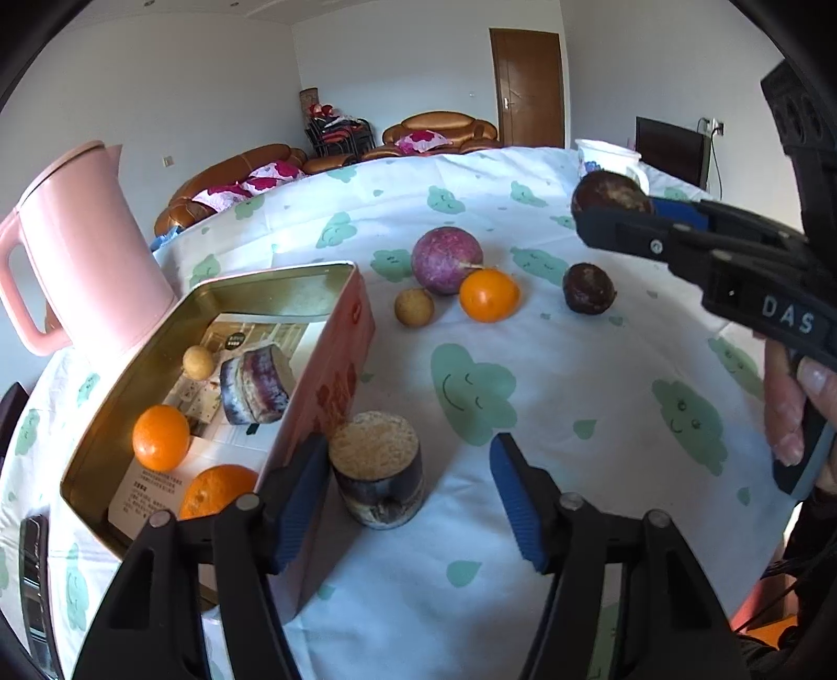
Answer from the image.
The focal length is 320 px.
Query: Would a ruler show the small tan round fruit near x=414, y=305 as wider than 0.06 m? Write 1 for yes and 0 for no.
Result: 0
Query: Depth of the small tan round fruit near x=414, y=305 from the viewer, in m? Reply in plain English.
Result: Seen from the camera, the small tan round fruit near x=414, y=305 lies at a depth of 0.198 m.
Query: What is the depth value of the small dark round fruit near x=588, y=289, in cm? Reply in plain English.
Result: The distance from the camera to the small dark round fruit near x=588, y=289 is 19.0 cm.
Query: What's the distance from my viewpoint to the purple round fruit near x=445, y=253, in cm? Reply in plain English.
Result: In camera coordinates, the purple round fruit near x=445, y=253 has a depth of 20.5 cm.
